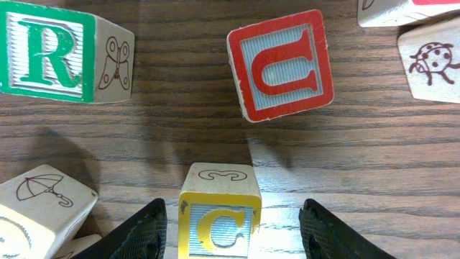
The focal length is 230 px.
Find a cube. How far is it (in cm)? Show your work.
Location: (221, 198)
Edge pixels: (179, 210), (260, 210)
Span in pixels = 260 - 179 = 81 px
Physical span: about 2.9 cm
Distance = focal length * physical span / span in pixels = 230 * 2.9 / 81 = 8.2 cm
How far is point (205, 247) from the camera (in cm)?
8.6
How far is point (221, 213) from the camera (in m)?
0.082
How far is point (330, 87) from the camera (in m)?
0.075
